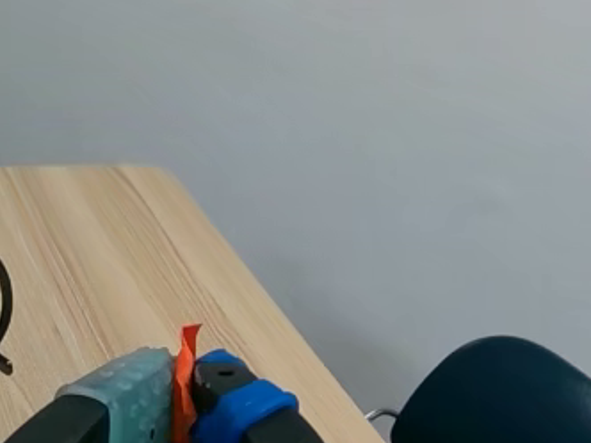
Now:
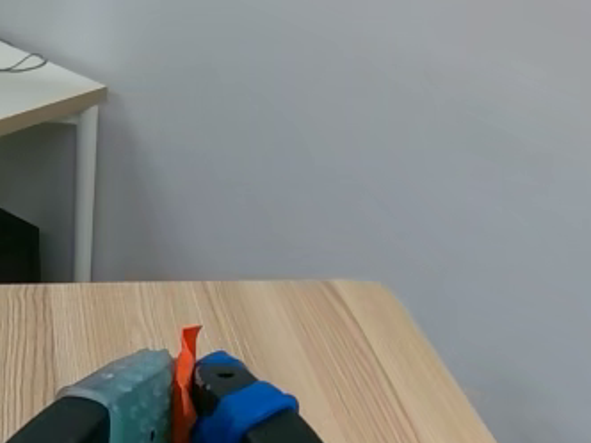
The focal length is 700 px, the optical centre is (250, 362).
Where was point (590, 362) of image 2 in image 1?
[341, 234]
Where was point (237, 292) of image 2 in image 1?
[35, 176]
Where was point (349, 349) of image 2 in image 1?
[135, 216]
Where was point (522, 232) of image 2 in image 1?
[279, 126]
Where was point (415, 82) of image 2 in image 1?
out of view
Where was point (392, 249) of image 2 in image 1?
[176, 150]
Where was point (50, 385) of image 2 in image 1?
out of view
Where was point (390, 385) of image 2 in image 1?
[169, 241]
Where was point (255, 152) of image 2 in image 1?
[46, 64]
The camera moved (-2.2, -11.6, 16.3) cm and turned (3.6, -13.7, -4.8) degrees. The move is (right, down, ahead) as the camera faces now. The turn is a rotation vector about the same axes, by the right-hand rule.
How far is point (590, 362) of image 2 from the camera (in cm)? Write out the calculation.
In image 1: (341, 234)
Lens distortion: small
With the camera's turn undone = (341, 234) rotated by (-3.6, 13.7, 4.8) degrees = (528, 288)
Shift in y = 288 - 362 = -74 px
Pixels from centre = 288 - 362 = -74 px
Depth = (focal length · move down - pixels from centre · move ahead) / shift = (700 · (-11.6) - (-74) · 16.3) / (-74) = (-8120 - (-1206.2)) / (-74) = -6913.8 / (-74) = 93.4 cm
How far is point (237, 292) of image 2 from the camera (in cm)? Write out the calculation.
In image 1: (35, 176)
Lens distortion: small
With the camera's turn undone = (35, 176) rotated by (-3.6, 13.7, 4.8) degrees = (224, 219)
Shift in y = 219 - 292 = -73 px
Pixels from centre = 219 - 362 = -143 px
Depth = (focal length · move down - pixels from centre · move ahead) / shift = (700 · (-11.6) - (-143) · 16.3) / (-73) = (-8120 - (-2330.9)) / (-73) = -5789.1 / (-73) = 79.3 cm
